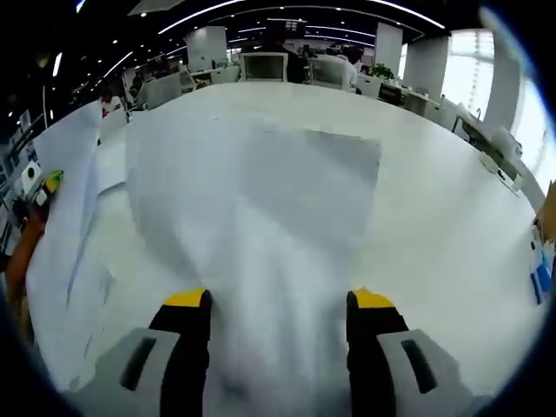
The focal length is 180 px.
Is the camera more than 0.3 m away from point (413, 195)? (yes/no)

no

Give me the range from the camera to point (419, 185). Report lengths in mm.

208 mm

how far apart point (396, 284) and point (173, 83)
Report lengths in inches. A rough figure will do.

89 in

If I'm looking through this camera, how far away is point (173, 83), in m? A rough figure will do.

1.37 m

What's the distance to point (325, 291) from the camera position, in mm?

122 mm

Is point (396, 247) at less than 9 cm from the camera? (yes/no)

no

